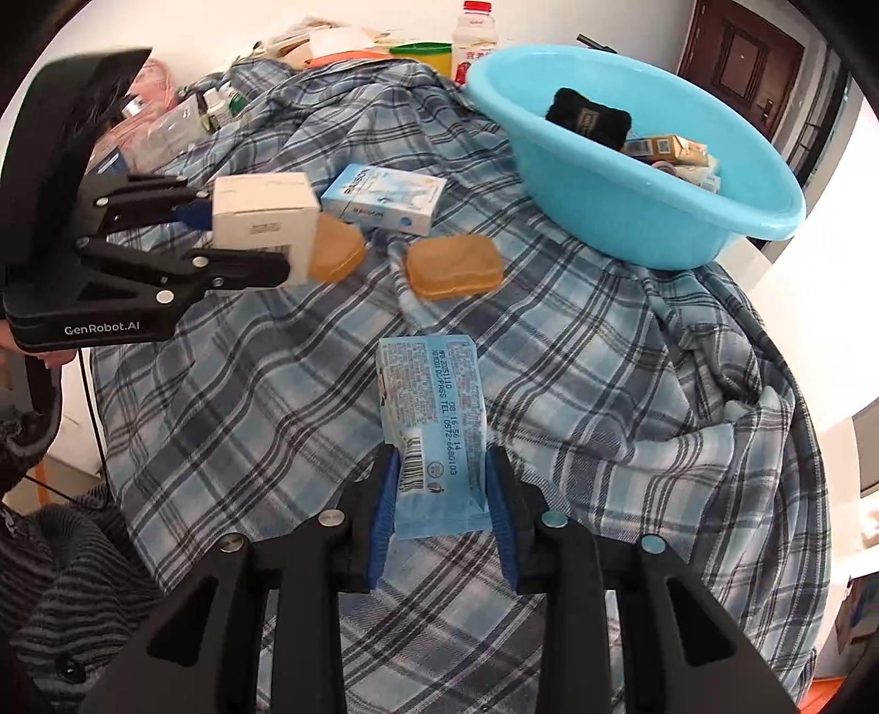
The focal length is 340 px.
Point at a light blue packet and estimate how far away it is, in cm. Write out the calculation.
Location: (428, 378)
Opposite edges: (384, 439), (486, 430)
Size in the image = √((486 - 384)² + (439 - 430)²) = 102 px
Actual size ≈ 3.8 cm
Depth = focal length × actual size / size in the image = 340 × 3.8 / 102 = 12.7 cm
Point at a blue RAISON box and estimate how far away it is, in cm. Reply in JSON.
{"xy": [371, 196], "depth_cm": 22.7}
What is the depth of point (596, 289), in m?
0.23
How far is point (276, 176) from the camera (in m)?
0.14
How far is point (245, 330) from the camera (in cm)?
17.1
